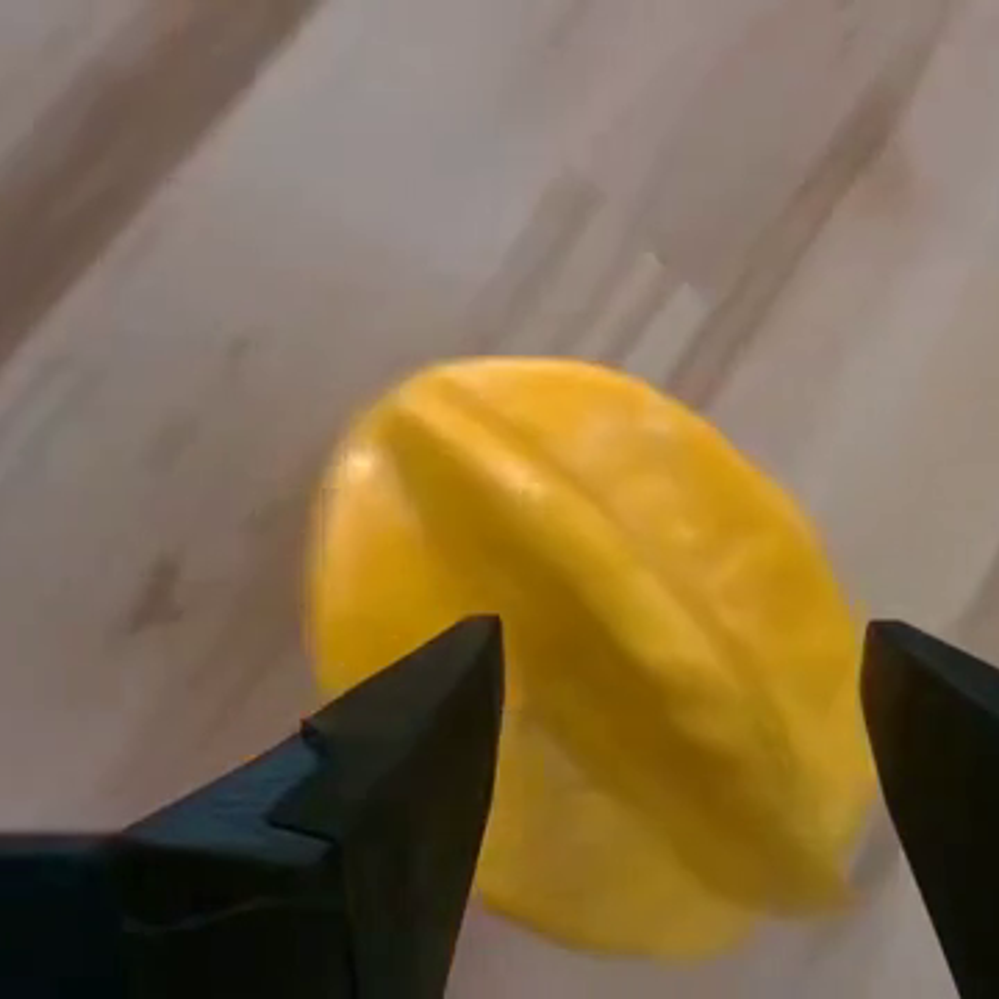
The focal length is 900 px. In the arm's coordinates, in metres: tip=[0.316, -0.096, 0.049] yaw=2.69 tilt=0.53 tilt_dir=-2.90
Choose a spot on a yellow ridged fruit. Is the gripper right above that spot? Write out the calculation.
Yellow ridged fruit: at (539, 500)
Where the gripper would land: (628, 637)
Error right in the picture ≈ -0.010 m
Error up in the picture ≈ 0.020 m
Picture right, in the arm's axes = (cos(yaw), sin(yaw)) = (cos(2.69), sin(2.69)) = (-0.900, 0.436)
Picture up, in the arm's axes = (-sin(yaw), cos(yaw)) = (-0.436, -0.900)
Move = error right × picture right + error up × picture up = -0.010 × (-0.900, 0.436) + 0.020 × (-0.436, -0.900) = (0.000, -0.022) m
Goal = tip + move = (0.316, -0.096) + (0.000, -0.022) = (0.316, -0.118) m
Length of the move = √(0.000² + (-0.022)²) = 0.022 m
Lined up (within 0.02 m)? 0.022 ≥ 0.02, so no
